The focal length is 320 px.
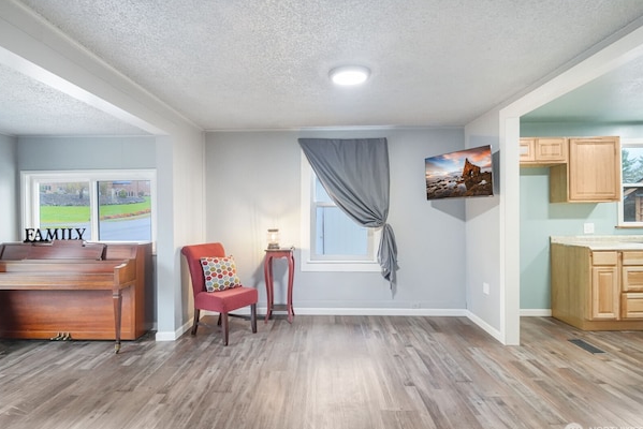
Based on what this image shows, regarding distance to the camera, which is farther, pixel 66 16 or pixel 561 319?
pixel 561 319

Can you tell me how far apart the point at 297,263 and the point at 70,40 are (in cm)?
313

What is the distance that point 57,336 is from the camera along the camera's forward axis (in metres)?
3.37

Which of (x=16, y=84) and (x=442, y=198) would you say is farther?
(x=442, y=198)

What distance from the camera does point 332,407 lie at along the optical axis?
2195 millimetres

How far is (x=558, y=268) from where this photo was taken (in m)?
4.01

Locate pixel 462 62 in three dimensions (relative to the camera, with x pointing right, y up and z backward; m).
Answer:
(1.04, 1.13, -2.40)

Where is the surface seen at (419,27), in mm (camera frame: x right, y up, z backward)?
(581, 1114, -1927)

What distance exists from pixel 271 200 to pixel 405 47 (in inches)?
104

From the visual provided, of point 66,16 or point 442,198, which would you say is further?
point 442,198

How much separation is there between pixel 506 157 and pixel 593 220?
1.92m

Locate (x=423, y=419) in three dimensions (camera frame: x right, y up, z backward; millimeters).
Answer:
(658, -1330, -2051)

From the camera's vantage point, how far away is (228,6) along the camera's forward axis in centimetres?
173

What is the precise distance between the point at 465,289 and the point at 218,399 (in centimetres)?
329

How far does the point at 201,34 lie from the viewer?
1.99 metres

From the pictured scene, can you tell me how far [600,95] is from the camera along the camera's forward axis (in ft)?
10.4

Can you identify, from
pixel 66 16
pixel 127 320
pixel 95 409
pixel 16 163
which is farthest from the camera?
pixel 16 163

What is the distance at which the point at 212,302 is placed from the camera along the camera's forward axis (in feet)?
10.9

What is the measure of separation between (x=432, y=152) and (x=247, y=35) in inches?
117

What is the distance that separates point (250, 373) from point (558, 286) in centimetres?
384

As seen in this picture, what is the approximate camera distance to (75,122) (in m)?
3.55

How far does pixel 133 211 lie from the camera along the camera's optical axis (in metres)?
4.11

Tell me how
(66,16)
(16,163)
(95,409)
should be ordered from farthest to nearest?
(16,163), (95,409), (66,16)
